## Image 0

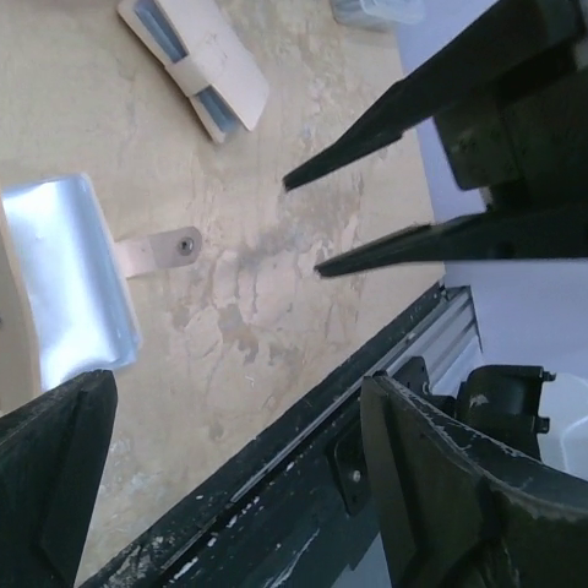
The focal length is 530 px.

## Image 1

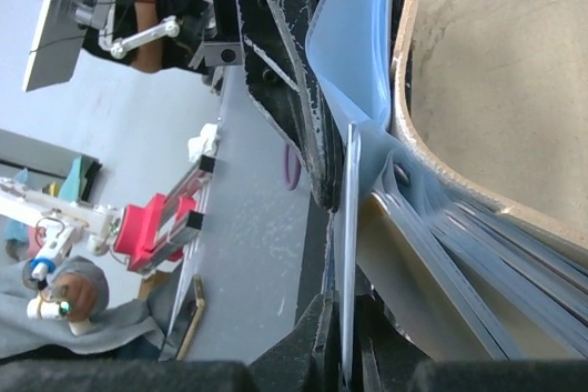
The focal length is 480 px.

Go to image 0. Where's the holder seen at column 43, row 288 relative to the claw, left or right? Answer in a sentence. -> To line up with the holder seen at column 43, row 288, the gripper must shift left.
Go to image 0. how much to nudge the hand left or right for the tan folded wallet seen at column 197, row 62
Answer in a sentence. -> The arm's lateral step to align the jaws with the tan folded wallet seen at column 197, row 62 is 3.3 cm left.
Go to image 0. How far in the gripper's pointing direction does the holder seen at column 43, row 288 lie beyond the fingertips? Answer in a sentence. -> Depth-wise, along the approach, the holder seen at column 43, row 288 lies in front of the fingers by 7.9 cm.
